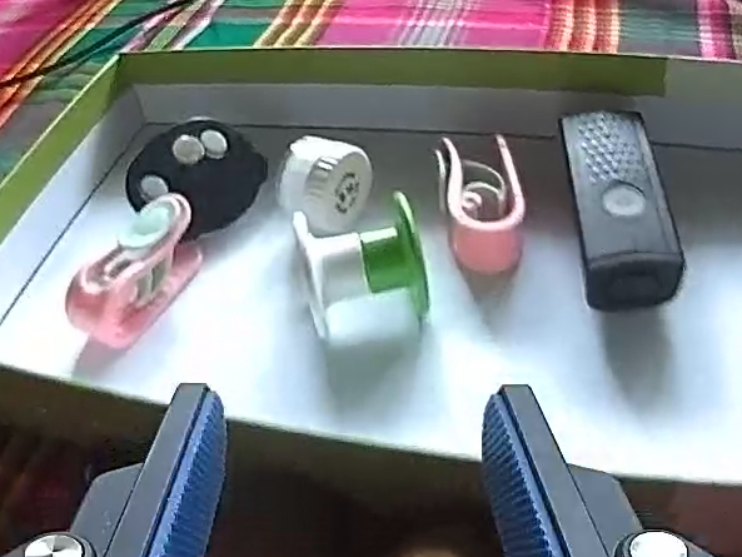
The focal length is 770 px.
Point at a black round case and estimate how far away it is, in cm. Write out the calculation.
Position in the image: (195, 173)
Endpoints: (143, 145), (249, 207)
Apparent size = sqrt((249 - 143)^2 + (207 - 145)^2) = 123 px
True size: about 4.1 cm
Distance = focal length * true size / apparent size = 770 * 4.1 / 123 = 25.7 cm
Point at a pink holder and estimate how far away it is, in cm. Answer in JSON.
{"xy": [134, 278], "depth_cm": 21.4}
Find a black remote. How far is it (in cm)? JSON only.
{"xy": [616, 203], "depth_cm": 19.9}
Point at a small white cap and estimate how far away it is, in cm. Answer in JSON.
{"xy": [324, 173], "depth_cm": 22.4}
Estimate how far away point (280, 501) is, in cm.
15.5
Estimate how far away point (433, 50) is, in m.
0.249
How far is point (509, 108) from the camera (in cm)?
25.4
